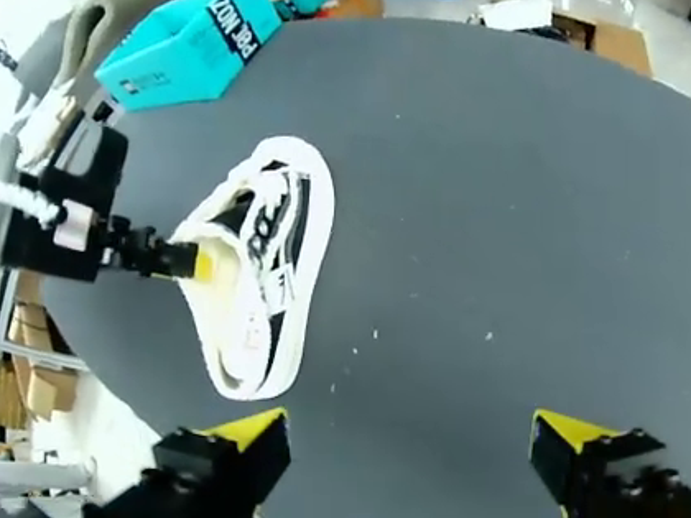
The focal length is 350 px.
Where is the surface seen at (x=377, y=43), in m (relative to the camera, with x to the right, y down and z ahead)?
(0.035, -0.331, 0.455)

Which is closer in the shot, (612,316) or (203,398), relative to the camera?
(612,316)

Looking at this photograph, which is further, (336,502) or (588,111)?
(588,111)

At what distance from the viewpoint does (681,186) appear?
24.6 centimetres

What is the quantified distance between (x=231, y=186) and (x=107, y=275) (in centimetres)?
31.9

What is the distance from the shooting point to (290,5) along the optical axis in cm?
142.5

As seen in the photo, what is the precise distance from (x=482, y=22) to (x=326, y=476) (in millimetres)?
1448

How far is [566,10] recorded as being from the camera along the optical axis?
2.990ft

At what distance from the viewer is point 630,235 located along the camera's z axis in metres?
0.252

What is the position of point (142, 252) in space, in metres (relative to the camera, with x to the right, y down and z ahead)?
(-0.157, -0.008, 0.233)

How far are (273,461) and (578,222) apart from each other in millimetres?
319

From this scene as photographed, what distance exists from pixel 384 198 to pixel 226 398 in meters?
0.258

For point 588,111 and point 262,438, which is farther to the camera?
point 588,111

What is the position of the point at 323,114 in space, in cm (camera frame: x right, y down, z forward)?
(-3.4, -18.5, 41.7)

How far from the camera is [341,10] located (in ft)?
4.844

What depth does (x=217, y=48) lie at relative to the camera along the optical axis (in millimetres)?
464

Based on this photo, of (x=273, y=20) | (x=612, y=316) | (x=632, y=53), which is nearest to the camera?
(x=612, y=316)

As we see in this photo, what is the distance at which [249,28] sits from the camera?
501mm

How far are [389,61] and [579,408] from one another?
47.5 cm

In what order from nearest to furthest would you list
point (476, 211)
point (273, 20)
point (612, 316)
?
point (612, 316)
point (476, 211)
point (273, 20)

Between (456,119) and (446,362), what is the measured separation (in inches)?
10.44

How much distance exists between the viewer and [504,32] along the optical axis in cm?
40.3

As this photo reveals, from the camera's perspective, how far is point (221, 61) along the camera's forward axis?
48.3cm
